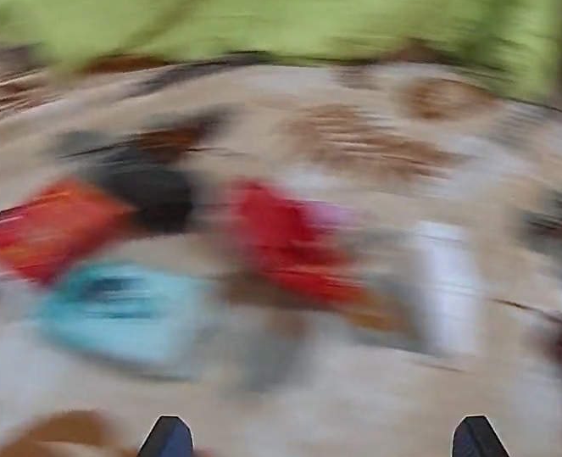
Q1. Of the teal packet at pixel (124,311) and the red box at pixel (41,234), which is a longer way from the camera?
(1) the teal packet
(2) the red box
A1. 2

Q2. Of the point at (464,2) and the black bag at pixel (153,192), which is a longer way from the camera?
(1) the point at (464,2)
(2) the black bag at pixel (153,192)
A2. 1

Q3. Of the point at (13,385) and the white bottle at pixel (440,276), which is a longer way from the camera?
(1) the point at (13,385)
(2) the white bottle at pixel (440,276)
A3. 2

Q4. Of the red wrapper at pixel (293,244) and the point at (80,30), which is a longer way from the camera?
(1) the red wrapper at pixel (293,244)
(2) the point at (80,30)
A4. 2

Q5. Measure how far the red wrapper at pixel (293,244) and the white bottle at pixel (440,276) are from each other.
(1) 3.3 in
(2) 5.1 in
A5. 1

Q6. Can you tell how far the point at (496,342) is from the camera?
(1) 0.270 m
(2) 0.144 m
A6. 1

